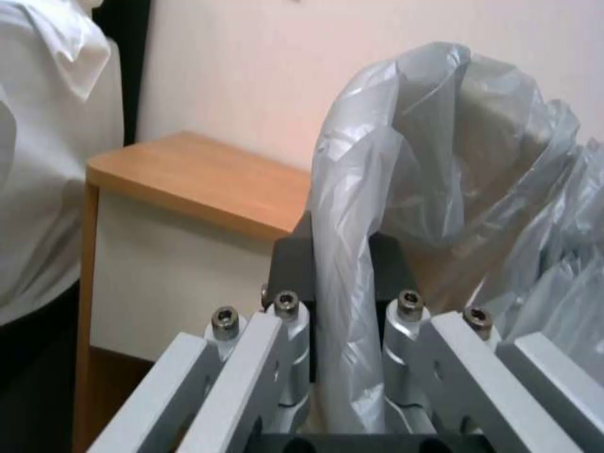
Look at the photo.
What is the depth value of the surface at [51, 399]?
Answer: Approximately 44.1 centimeters.
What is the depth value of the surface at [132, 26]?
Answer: Approximately 52.8 centimeters.
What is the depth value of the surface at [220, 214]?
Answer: Approximately 29.1 centimeters.
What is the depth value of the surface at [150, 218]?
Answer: Approximately 30.9 centimeters.
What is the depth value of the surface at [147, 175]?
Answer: Approximately 30.5 centimeters.
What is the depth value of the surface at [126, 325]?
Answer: Approximately 33.5 centimeters.
